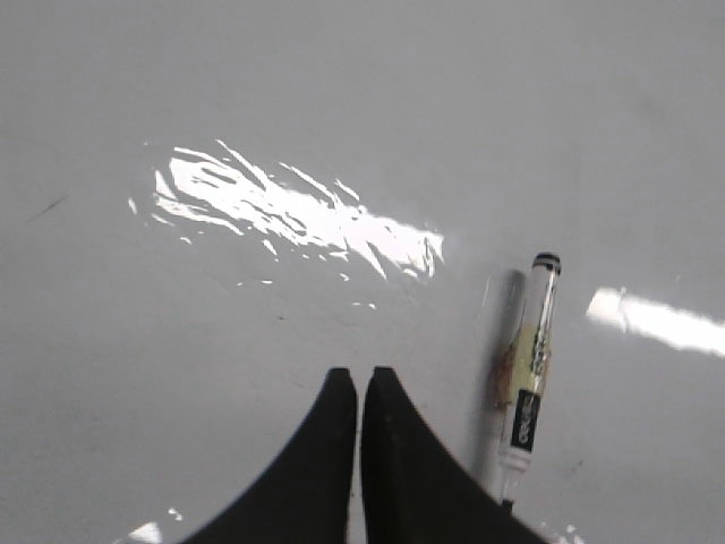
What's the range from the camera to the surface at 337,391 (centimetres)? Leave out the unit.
10.0
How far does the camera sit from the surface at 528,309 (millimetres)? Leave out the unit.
288
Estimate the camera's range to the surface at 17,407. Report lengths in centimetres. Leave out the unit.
18.7
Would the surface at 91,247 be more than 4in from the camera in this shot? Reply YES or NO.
YES.
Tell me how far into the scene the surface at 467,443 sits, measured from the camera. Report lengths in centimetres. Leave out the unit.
26.2
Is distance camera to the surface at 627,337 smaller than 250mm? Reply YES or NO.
NO.
